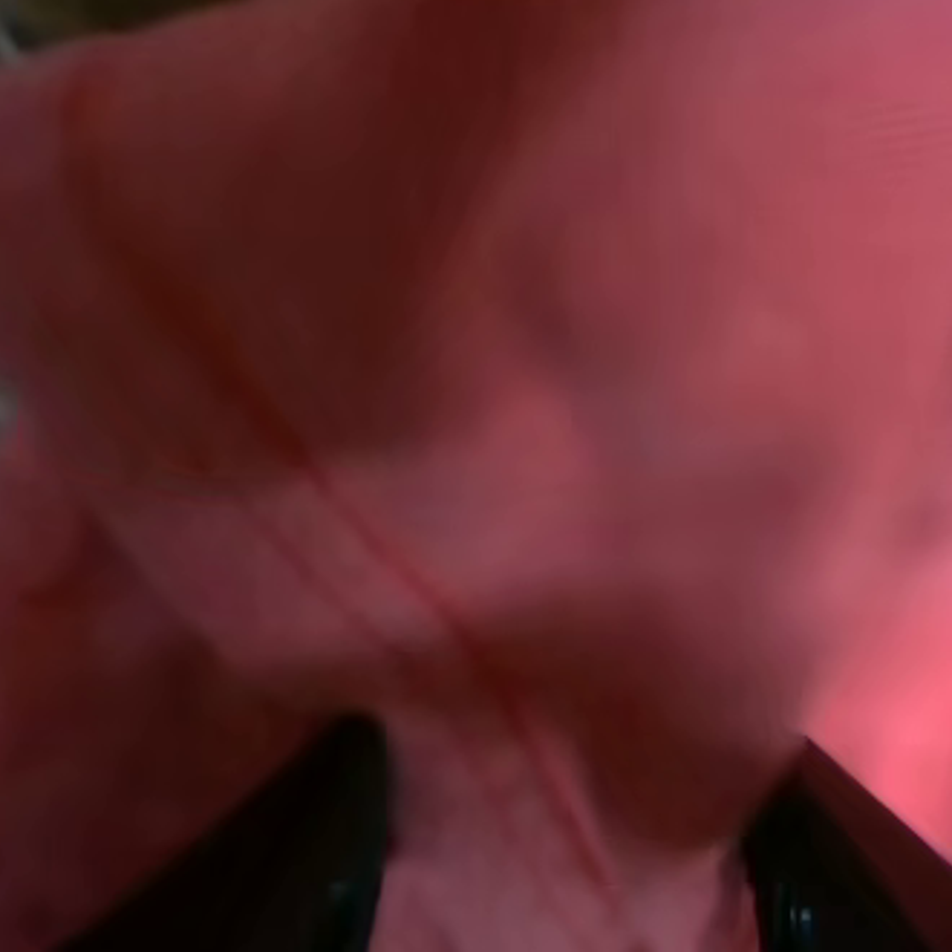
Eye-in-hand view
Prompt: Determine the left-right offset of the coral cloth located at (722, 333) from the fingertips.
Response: Around 1.5 cm right.

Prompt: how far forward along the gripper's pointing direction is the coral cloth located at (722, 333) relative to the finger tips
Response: 1.2 cm more.

